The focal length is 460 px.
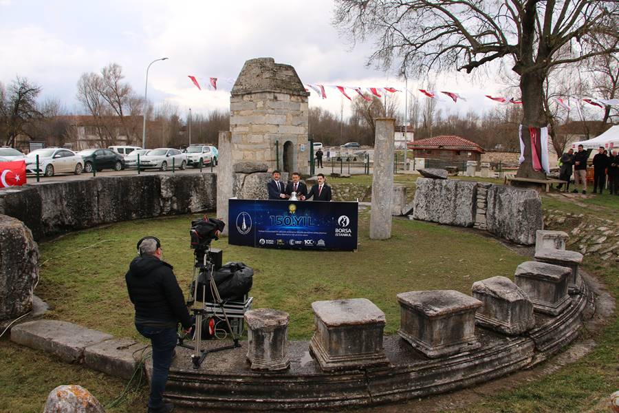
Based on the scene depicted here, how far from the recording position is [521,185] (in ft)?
51.1

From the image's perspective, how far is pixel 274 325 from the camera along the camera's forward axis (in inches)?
160

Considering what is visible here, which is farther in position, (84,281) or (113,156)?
(113,156)

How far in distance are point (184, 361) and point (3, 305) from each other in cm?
257

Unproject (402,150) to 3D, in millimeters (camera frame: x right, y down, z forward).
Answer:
(12247, -7421, 60562)

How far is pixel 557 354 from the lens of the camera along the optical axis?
5.00 metres

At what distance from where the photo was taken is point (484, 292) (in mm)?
5145

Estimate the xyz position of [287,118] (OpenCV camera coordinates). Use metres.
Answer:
(-0.88, -3.47, 18.08)

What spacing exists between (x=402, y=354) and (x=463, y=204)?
8.62 meters

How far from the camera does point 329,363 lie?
4133mm

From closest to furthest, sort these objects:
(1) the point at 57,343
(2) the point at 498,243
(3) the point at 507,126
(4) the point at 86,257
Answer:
(1) the point at 57,343 → (4) the point at 86,257 → (2) the point at 498,243 → (3) the point at 507,126

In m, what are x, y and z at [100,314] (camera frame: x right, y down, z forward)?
(-2.60, 1.35, 5.71)

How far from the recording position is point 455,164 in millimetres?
33500

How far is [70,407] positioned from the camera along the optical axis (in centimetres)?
274

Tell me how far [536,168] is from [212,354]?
12.9 metres

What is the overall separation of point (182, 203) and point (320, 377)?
10.1 meters

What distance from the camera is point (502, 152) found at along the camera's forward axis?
4853 cm

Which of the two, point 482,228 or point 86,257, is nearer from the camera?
point 86,257

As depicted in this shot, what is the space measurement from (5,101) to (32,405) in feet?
149

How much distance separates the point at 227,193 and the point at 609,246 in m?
8.00

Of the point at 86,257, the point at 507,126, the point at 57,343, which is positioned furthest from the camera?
the point at 507,126

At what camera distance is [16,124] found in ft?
126

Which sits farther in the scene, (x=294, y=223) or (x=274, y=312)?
(x=294, y=223)
